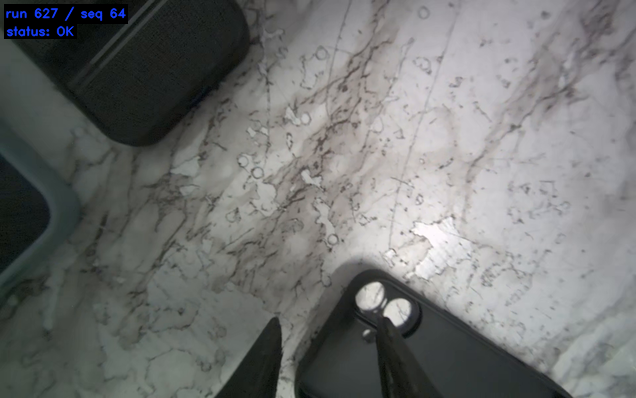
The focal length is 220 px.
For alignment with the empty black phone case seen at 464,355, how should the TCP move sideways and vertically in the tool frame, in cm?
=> right by 7.6 cm, down by 3.4 cm
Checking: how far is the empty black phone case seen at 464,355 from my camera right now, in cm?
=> 12.0 cm
